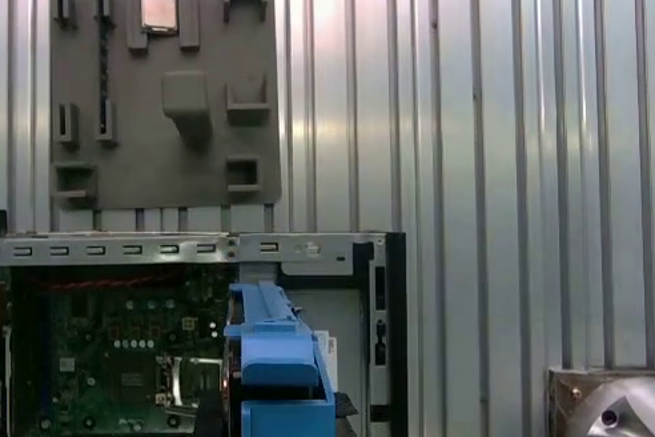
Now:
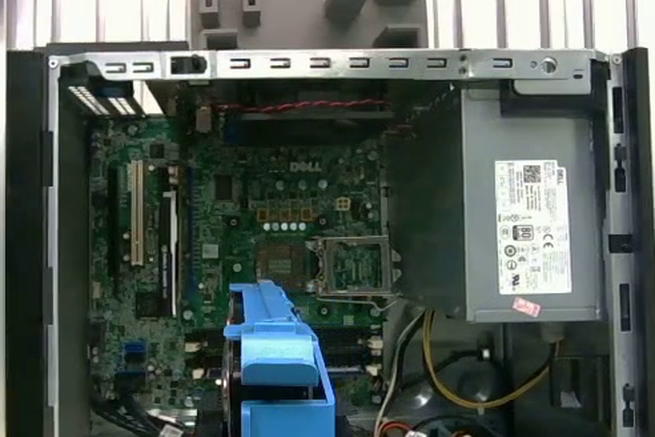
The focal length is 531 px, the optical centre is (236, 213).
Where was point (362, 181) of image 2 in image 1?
[210, 299]
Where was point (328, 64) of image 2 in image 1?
[103, 252]
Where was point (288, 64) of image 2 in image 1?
[66, 252]
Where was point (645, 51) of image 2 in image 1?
[403, 236]
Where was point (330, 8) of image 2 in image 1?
[182, 136]
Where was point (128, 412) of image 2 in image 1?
out of view
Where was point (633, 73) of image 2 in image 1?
[392, 256]
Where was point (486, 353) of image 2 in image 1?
out of view
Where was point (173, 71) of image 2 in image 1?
out of view
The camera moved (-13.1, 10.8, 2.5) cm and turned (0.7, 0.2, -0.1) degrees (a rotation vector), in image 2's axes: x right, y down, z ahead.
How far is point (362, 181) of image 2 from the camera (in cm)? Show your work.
Match in image 1: (210, 299)
Lens distortion: small
With the camera's turn undone = (210, 299) rotated by (-0.7, -0.2, 0.1) degrees = (208, 306)
Parallax in x = 208 − 362 = -154 px
Pixels from centre = 208 − 236 = -28 px
Depth = (focal length × move right − pixels from centre × move ahead) / parallax = (531 × (-13.1) − (-28) × 2.5) / (-154) = (-6956.1 − (-70)) / (-154) = -6886.1 / (-154) = 44.7 cm
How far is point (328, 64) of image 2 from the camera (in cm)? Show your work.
Match in image 1: (103, 252)
Lens distortion: small
With the camera's turn undone = (103, 252) rotated by (-0.7, -0.2, 0.1) degrees = (101, 258)
Parallax in x = 101 − 328 = -227 px
Pixels from centre = 101 − 236 = -135 px
Depth = (focal length × move right − pixels from centre × move ahead) / parallax = (531 × (-13.1) − (-135) × 2.5) / (-227) = (-6956.1 − (-337.5)) / (-227) = -6618.6 / (-227) = 29.2 cm
